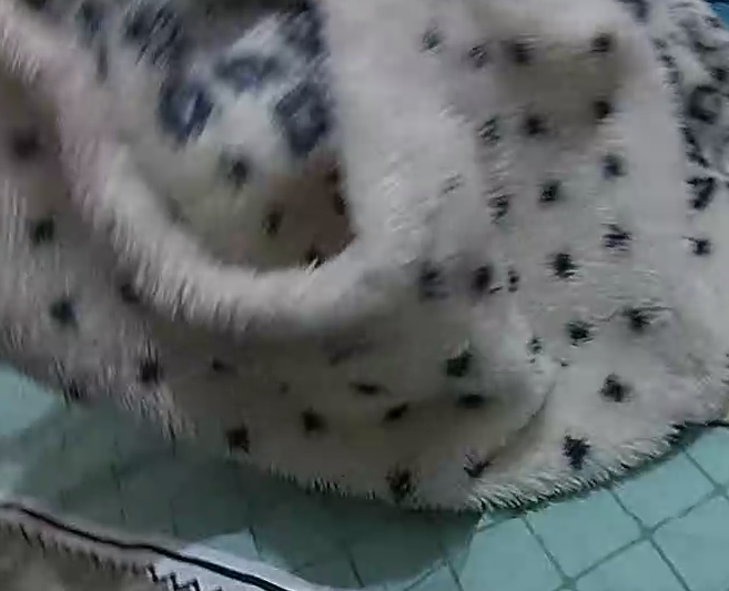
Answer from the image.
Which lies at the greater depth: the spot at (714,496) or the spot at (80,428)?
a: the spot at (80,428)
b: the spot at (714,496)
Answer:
a
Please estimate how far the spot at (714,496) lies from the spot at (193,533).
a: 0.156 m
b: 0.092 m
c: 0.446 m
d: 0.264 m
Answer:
a
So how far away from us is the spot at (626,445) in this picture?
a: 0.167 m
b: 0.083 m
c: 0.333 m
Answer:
a
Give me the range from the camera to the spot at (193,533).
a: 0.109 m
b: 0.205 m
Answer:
b
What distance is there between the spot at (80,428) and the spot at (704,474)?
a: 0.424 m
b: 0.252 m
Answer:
b
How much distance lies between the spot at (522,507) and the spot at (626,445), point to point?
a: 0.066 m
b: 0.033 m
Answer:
b
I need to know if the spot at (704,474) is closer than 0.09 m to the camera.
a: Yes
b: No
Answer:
b
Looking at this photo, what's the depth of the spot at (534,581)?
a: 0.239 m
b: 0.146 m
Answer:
b
